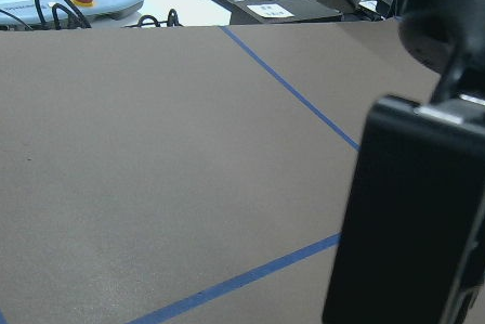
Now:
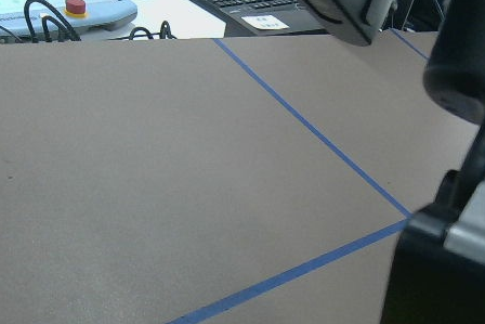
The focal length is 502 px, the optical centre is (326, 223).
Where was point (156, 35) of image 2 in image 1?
[163, 23]
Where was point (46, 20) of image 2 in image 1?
[56, 8]
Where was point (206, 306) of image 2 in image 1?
[221, 282]
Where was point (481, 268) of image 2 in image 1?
moved
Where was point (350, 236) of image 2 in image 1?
hidden
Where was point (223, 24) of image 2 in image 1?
[228, 12]
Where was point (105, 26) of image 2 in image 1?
[111, 15]
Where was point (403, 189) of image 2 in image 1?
hidden
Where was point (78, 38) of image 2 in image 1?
[88, 26]
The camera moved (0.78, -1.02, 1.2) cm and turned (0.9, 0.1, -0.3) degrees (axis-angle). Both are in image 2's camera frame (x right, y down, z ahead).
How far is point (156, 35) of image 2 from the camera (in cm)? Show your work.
Match in image 1: (163, 23)
Lens distortion: small
Without the rotation = (163, 23) rotated by (-0.9, -0.1, 0.3) degrees = (164, 31)
Shift in x = 164 − 156 = 8 px, too small to triangulate
Depth ≈ 74.4 cm
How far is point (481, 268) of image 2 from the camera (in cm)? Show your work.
Match in image 1: it moved, so can't triangulate
Depth ≈ 10.6 cm
